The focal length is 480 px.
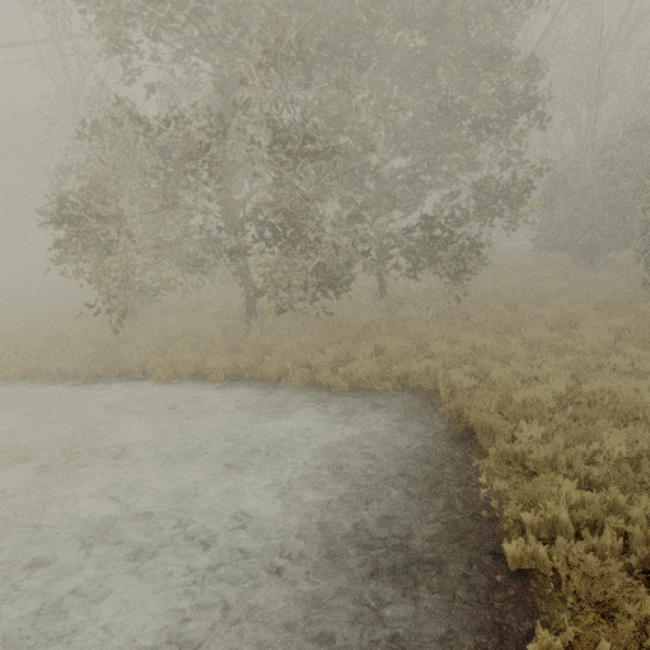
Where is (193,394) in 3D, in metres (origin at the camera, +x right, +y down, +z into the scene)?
(-3.14, 1.68, 11.17)

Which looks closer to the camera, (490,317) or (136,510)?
(136,510)

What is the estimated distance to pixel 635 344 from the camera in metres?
11.4

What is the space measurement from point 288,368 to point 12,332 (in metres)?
12.1

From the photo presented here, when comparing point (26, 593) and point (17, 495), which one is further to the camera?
point (17, 495)

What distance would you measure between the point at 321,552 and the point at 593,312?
12336mm

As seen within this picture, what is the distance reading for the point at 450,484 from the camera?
679 centimetres

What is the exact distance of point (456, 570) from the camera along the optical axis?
5.11 m

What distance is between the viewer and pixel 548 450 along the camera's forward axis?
6731mm

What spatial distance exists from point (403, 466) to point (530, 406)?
8.50 ft

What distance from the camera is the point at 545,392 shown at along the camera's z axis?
8322mm

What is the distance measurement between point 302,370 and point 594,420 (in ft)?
19.8

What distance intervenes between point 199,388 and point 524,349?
761 centimetres

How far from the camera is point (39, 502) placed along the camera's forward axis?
704 centimetres

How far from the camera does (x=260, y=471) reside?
7.55 metres

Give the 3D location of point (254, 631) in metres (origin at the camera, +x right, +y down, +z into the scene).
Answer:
(-0.70, 3.02, 4.41)

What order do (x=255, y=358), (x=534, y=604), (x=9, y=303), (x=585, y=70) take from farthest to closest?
(x=9, y=303), (x=585, y=70), (x=255, y=358), (x=534, y=604)

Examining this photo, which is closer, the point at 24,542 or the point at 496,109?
the point at 24,542

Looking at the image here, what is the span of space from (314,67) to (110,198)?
6.02 metres

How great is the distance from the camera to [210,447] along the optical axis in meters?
8.56

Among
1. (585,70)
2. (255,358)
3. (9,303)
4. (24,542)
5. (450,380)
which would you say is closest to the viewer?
(24,542)

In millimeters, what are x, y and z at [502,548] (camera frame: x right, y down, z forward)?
(2010, 2554, 5420)

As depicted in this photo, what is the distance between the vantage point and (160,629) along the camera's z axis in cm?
448
